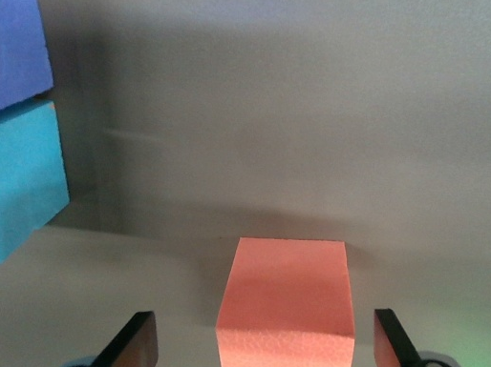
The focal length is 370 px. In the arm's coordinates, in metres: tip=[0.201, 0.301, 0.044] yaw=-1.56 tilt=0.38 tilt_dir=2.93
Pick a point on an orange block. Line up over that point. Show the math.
Orange block: at (287, 317)
Going straight down, the gripper lands at: (266, 315)
Offset right in the picture ≈ 0.010 m
Offset up in the picture ≈ 0.006 m
Picture right, in the arm's axes = (cos(yaw), sin(yaw)) = (cos(-1.56), sin(-1.56)) = (0.011, -1.000)
Picture up, in the arm's axes = (-sin(yaw), cos(yaw)) = (1.000, 0.011)
Move = offset right × picture right + offset up × picture up = 0.010 × (0.011, -1.000) + 0.006 × (1.000, 0.011) = (0.006, -0.010) m
Goal = tip + move = (0.201, 0.301) + (0.006, -0.010) = (0.207, 0.291) m
Length of the move = √(0.006² + (-0.010)²) = 0.012 m
Lined up before the move (within 0.02 m)? 0.012 < 0.02, so yes
